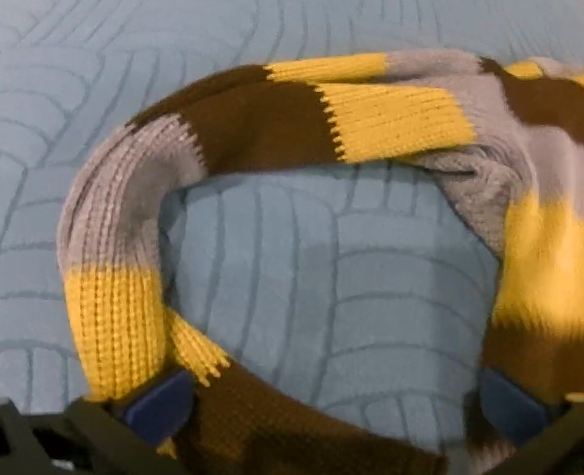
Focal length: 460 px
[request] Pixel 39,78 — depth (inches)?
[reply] 8.6 inches
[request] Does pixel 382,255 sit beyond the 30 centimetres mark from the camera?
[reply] no
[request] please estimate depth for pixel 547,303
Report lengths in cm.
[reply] 19.8 centimetres
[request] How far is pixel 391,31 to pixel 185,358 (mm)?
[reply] 283 millimetres
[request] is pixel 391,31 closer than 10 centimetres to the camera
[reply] no
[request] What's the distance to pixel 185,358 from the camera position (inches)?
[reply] 5.6 inches
